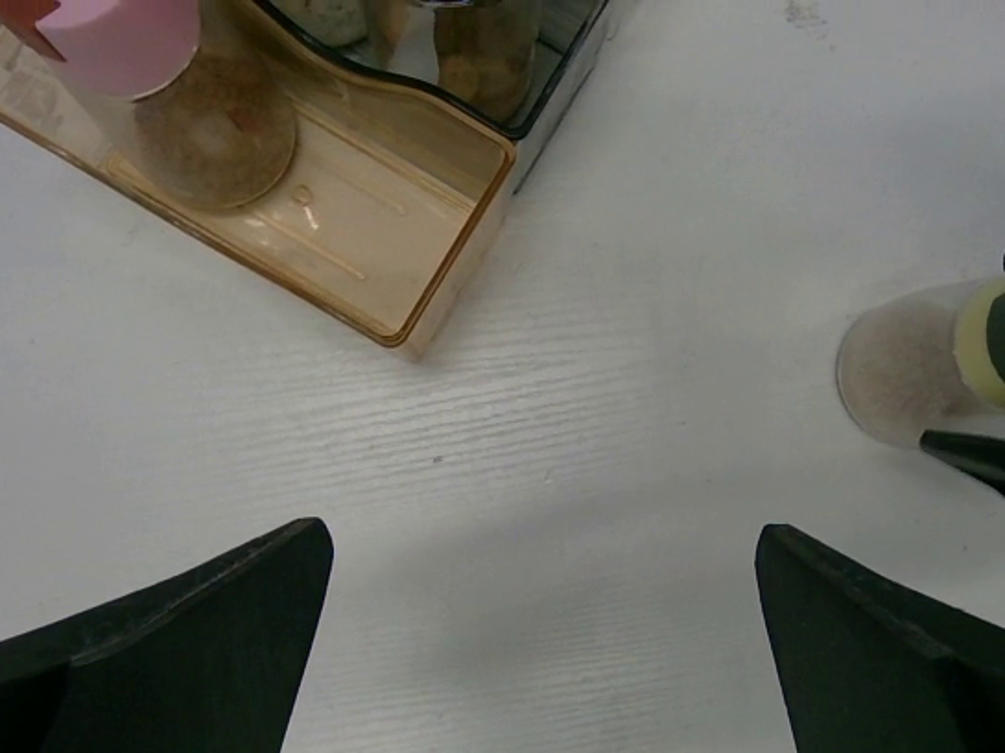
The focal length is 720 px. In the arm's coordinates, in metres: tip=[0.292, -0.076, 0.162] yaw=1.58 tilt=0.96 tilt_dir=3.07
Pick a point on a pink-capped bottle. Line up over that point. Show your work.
Pink-capped bottle: pixel (126, 37)
Where the gripper would land: (516, 522)
Offset right in the image: about -0.111 m
Offset up in the image: about 0.132 m
Image right, in the arm's axes = (cos(yaw), sin(yaw)) = (cos(1.58), sin(1.58)) = (-0.009, 1.000)
Image up, in the arm's axes = (-sin(yaw), cos(yaw)) = (-1.000, -0.009)
Move = offset right * image right + offset up * image up = -0.111 * (-0.009, 1.000) + 0.132 * (-1.000, -0.009) = (-0.131, -0.112) m
Target = tip + move = (0.292, -0.076) + (-0.131, -0.112) = (0.161, -0.188) m
Distance to move = sqrt((-0.131)^2 + (-0.112)^2) = 0.172 m
Lined up before moving (within 0.02 m)? 0.172 >= 0.02, so no
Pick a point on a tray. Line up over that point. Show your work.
Tray: pixel (402, 222)
Where the gripper would land: (516, 522)
Offset right in the image: about -0.048 m
Offset up in the image: about 0.122 m
Image right, in the arm's axes = (cos(yaw), sin(yaw)) = (cos(1.58), sin(1.58)) = (-0.009, 1.000)
Image up, in the arm's axes = (-sin(yaw), cos(yaw)) = (-1.000, -0.009)
Move = offset right * image right + offset up * image up = -0.048 * (-0.009, 1.000) + 0.122 * (-1.000, -0.009) = (-0.122, -0.049) m
Target = tip + move = (0.292, -0.076) + (-0.122, -0.049) = (0.170, -0.125) m
Distance to move = sqrt((-0.122)^2 + (-0.049)^2) = 0.131 m
Lined up before moving (within 0.02 m)? 0.131 >= 0.02, so no
